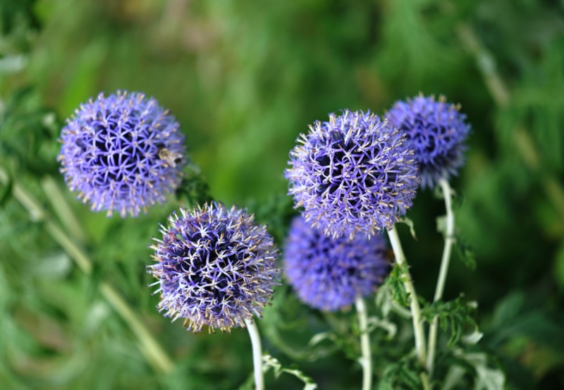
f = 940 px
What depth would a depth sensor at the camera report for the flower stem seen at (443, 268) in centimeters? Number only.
44.4
